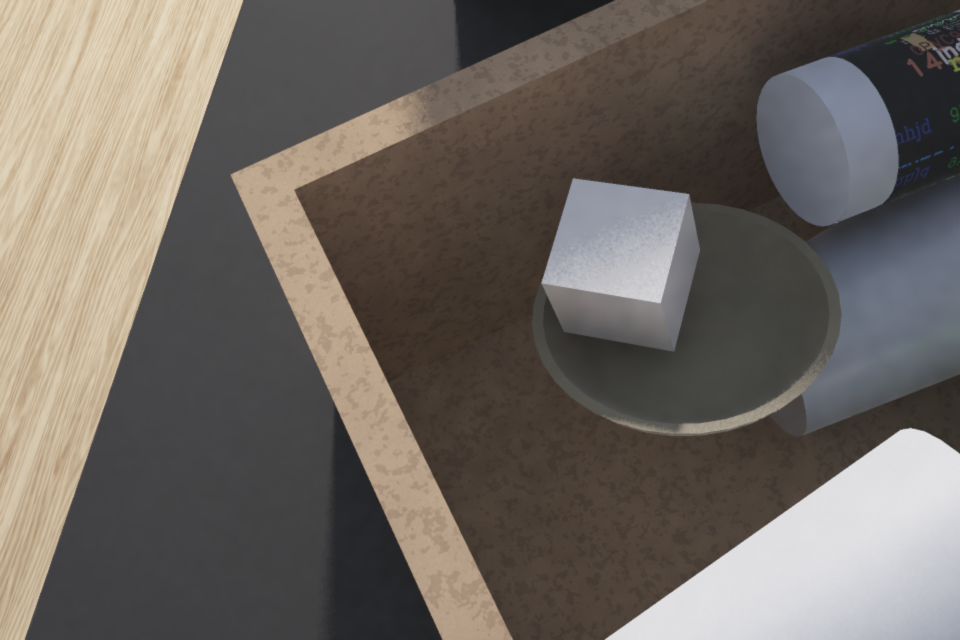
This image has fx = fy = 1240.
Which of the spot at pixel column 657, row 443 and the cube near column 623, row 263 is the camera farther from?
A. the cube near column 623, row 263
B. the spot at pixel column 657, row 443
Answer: B. the spot at pixel column 657, row 443
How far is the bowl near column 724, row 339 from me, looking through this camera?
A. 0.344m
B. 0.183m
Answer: A. 0.344m
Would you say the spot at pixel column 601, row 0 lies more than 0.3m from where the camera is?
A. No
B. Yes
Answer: B. Yes
